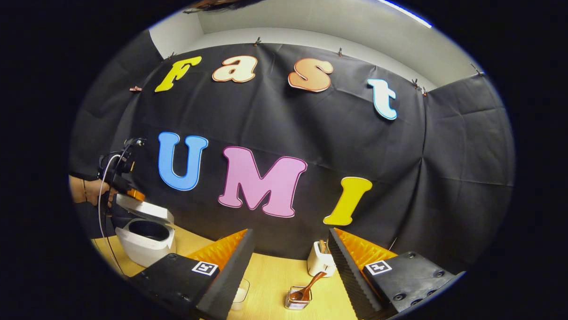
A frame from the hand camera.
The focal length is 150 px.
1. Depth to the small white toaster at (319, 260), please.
49.9 cm
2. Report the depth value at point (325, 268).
47.7 cm
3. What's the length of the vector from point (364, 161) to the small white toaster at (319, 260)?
55.2 cm
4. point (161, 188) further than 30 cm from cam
yes
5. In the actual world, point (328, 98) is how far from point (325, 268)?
88.6 cm
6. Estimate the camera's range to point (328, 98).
63.8 cm
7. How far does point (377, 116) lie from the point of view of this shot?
63.2 cm
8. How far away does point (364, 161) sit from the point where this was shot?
63.2 cm
